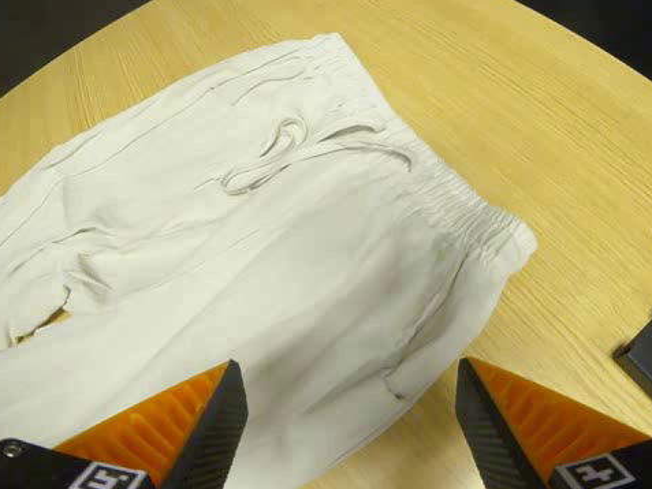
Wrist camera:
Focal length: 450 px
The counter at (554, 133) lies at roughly eleven inches from the camera.
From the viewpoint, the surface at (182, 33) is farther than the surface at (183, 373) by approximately seven inches.
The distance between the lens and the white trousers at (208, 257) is ten inches.
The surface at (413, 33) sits fourteen inches from the camera.
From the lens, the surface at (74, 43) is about eighteen inches away.
